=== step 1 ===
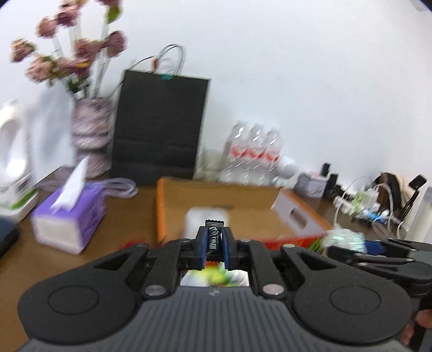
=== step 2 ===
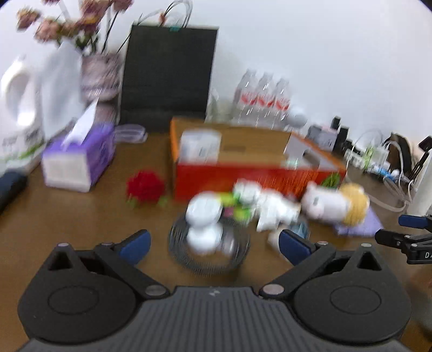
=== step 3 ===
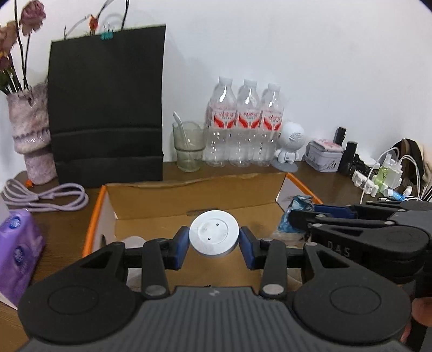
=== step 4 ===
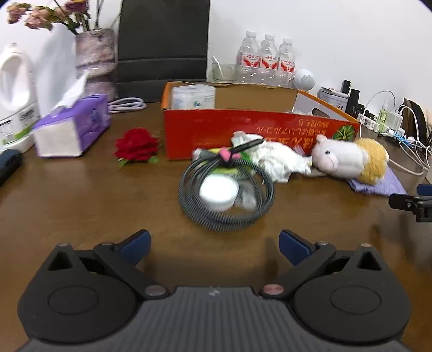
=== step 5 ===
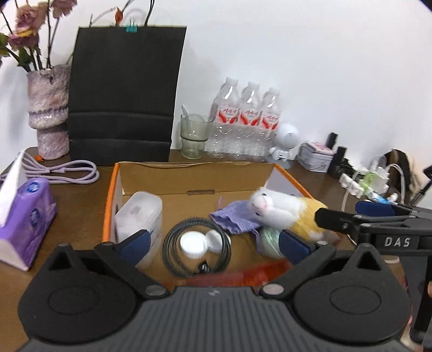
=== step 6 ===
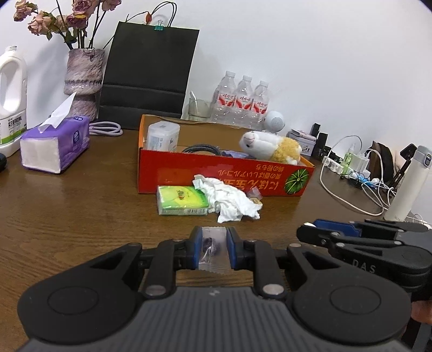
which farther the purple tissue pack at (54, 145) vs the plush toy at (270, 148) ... the plush toy
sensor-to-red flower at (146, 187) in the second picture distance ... 28 cm
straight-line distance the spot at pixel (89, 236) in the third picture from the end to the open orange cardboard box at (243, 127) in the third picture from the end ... 21 cm
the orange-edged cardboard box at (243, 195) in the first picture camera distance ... 53 cm
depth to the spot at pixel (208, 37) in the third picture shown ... 39 cm
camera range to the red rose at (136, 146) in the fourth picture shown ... 25 cm
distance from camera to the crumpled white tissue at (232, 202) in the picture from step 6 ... 28 cm
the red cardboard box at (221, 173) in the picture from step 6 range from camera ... 31 cm
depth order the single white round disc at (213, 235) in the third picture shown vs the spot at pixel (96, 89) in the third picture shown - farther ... the spot at pixel (96, 89) in the third picture shown
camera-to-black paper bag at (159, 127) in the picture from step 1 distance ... 53 cm
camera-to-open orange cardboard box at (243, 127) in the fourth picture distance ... 25 cm
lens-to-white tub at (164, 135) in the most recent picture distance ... 31 cm
